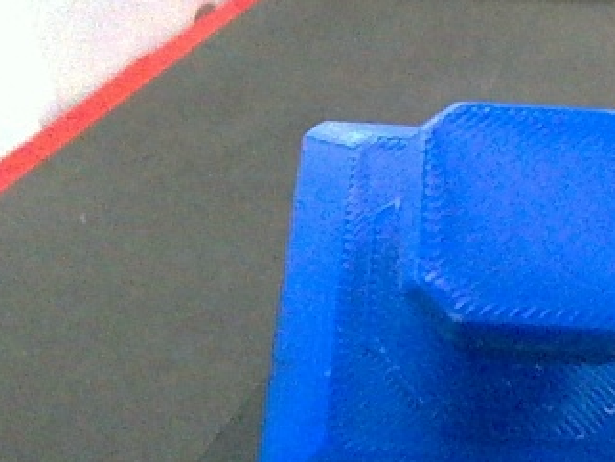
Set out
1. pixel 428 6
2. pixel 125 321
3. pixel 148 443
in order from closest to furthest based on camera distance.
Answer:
1. pixel 148 443
2. pixel 125 321
3. pixel 428 6

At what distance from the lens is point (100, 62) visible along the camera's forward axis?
32.85 inches

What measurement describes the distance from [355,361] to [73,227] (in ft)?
1.84

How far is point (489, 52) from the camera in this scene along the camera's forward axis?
81.3cm

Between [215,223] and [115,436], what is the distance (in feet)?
0.66

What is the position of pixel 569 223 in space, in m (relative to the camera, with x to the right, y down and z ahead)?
(0.021, -0.001, 0.061)

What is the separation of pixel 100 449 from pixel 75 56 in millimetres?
495

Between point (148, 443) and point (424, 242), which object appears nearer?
point (424, 242)

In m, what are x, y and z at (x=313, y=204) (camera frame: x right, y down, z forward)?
(0.001, -0.003, 0.079)

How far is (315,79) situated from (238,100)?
8.5 centimetres

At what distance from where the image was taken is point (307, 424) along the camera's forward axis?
66 mm

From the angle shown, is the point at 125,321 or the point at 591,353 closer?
the point at 591,353

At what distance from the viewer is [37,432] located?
42.6cm

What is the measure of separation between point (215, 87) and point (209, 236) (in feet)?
0.90

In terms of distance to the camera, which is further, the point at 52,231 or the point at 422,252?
the point at 52,231

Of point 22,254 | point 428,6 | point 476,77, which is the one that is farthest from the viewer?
point 428,6

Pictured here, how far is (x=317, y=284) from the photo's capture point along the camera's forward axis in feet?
0.24

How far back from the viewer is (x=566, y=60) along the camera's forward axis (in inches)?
30.51

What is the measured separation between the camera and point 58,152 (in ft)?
2.31

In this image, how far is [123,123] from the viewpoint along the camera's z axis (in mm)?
742

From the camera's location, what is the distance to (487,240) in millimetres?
60

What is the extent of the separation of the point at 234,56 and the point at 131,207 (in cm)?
31.2

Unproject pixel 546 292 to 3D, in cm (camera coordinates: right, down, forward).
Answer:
(1.8, 0.5, 5.8)
